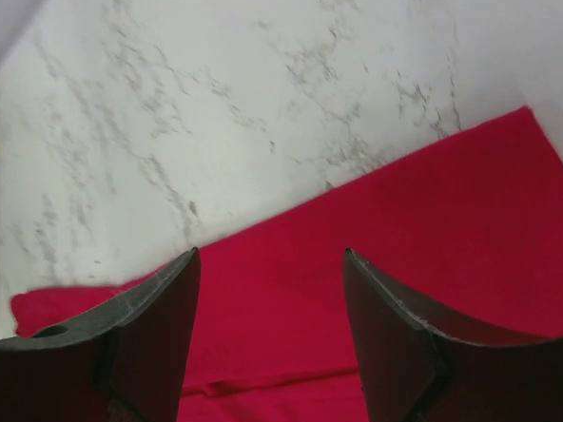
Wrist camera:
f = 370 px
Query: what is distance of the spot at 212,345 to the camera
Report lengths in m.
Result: The depth is 0.293 metres.
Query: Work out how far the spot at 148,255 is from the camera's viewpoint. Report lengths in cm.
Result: Roughly 34.5 centimetres from the viewpoint.
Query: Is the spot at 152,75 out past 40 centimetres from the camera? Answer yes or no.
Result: No
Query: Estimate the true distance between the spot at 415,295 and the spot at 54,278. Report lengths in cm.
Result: I'd say 48.7 centimetres.
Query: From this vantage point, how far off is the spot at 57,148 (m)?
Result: Approximately 0.443 metres.
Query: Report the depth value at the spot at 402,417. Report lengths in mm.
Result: The depth is 83 millimetres.
